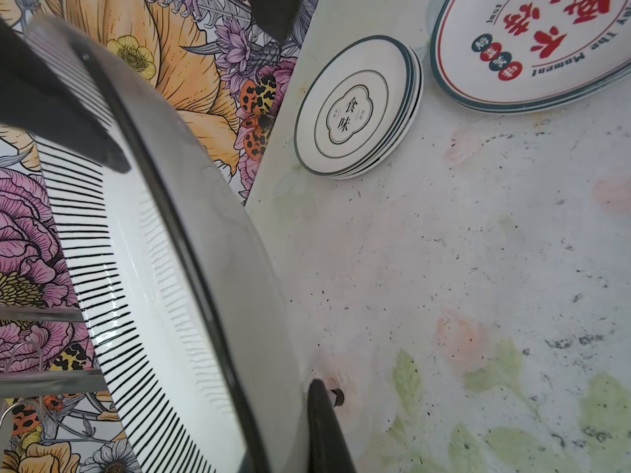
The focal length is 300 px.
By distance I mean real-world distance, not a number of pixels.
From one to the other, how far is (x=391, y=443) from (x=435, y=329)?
109 millimetres

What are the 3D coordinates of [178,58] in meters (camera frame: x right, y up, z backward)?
(-0.222, 0.269, -0.471)

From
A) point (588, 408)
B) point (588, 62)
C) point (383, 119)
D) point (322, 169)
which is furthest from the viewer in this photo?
point (322, 169)

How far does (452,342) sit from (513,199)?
12.9 centimetres

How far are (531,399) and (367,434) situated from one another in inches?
5.95

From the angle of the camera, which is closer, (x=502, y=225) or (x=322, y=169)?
(x=502, y=225)

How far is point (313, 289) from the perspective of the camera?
0.410 m

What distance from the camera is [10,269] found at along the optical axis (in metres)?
0.401

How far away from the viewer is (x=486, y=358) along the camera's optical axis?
26.4 cm

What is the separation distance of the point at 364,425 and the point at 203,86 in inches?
20.47

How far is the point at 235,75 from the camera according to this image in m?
0.538

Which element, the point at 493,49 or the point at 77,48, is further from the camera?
the point at 493,49

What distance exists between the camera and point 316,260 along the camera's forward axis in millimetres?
418

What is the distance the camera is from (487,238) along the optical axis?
0.283 m

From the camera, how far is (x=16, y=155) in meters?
0.376

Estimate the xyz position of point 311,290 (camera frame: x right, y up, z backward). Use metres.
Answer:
(-0.007, -0.067, -0.412)

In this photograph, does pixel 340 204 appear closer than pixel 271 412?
No

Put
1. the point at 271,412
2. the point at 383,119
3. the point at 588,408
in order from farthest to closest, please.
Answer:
the point at 383,119 → the point at 588,408 → the point at 271,412

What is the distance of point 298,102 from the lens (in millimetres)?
541

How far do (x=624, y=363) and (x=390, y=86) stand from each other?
1.025 feet

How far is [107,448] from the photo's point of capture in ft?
1.830

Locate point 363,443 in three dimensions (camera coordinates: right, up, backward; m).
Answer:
(0.047, -0.195, -0.315)

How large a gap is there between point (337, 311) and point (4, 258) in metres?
0.459
